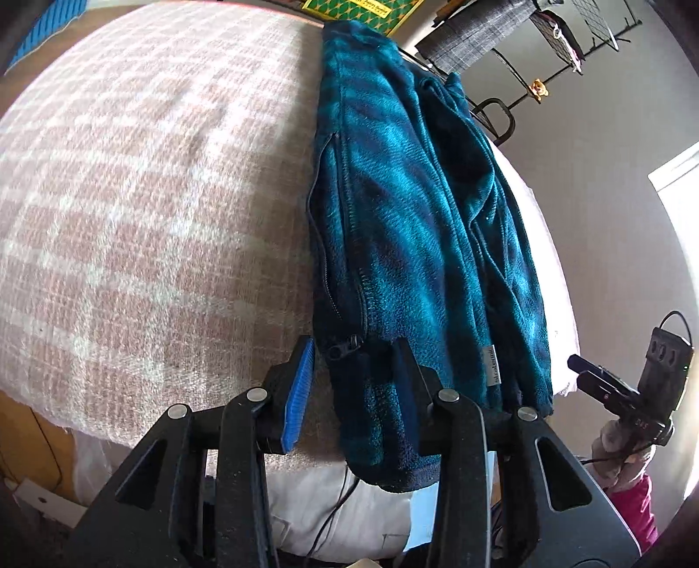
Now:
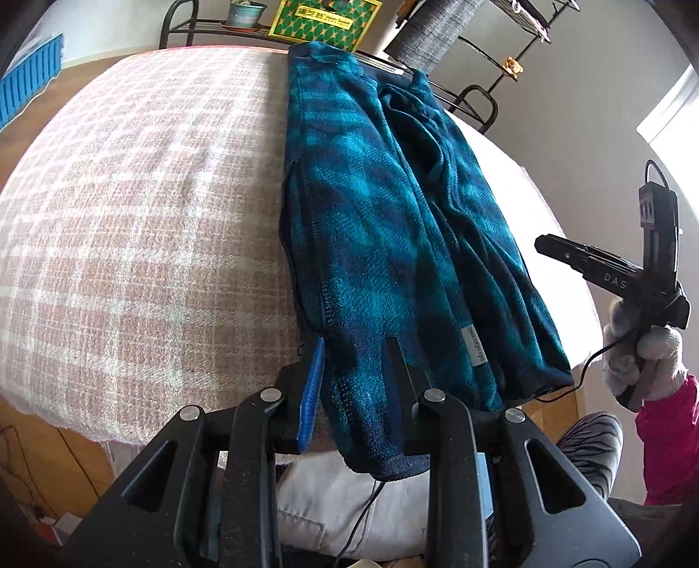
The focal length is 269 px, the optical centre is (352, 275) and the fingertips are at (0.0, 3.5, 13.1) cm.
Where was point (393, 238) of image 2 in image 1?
[431, 241]
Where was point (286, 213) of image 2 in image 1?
[320, 193]
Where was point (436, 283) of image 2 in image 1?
[465, 296]
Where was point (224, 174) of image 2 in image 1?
[241, 137]
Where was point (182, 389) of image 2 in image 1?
[162, 387]
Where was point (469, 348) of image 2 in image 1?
[487, 368]
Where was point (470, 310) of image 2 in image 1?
[490, 330]
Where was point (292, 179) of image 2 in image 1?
[330, 158]
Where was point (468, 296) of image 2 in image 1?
[489, 315]
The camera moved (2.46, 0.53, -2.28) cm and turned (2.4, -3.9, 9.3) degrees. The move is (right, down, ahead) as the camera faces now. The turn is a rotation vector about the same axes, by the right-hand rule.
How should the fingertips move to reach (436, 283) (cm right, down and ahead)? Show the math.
Same point in image 1: (465, 296)
Lens distortion: small
With the camera's turn undone = (465, 296) rotated by (-2.4, 3.9, -9.3) degrees = (490, 287)
Parallax in x = 490 - 436 = 54 px
Pixels from centre = 490 - 352 = 138 px
Depth = (focal length * move right - pixels from centre * move ahead) / parallax = (269 * 2.46 - 138 * (-2.28)) / 54 = (661.74 - (-314.64)) / 54 = 976.38 / 54 = 18.1 cm
Right of the camera: about 5.8 cm
Down from the camera: about 0.5 cm
Offset = (right, down, depth) - fingertips = (5.8, 0.5, 18.1) - (0.0, 3.5, 13.1) = (5.8, -3.0, 5.0) cm
Between the fingers? no
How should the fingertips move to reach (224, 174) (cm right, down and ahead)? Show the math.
Same point in image 1: (241, 137)
Lens distortion: noticeable, but triangulation still works here
With the camera's turn undone = (241, 137) rotated by (-2.4, 3.9, -9.3) degrees = (245, 172)
Parallax in x = 245 - 224 = 21 px
Pixels from centre = 245 - 352 = -107 px
Depth = (focal length * move right - pixels from centre * move ahead) / parallax = (269 * 2.46 - (-107) * (-2.28)) / 21 = (661.74 - 243.96) / 21 = 417.78 / 21 = 19.9 cm
Right of the camera: about -10.9 cm
Down from the camera: about -8.7 cm
Offset = (right, down, depth) - fingertips = (-10.9, -8.7, 19.9) - (0.0, 3.5, 13.1) = (-10.9, -12.2, 6.8) cm
Between the fingers? no
